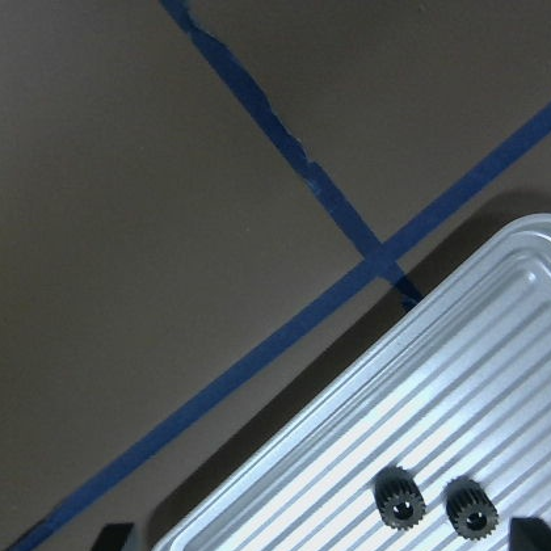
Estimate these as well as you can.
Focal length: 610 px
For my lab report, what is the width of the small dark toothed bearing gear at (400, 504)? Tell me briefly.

About 0.020 metres, judging by the image.

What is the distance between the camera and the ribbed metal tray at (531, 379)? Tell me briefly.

I'd say 0.282 metres.

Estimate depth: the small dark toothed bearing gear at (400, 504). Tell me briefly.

Approximately 0.289 metres.

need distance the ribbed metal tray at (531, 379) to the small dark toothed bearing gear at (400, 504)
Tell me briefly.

That's roughly 0.084 metres.

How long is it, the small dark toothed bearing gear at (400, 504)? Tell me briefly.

Estimated 0.029 metres.

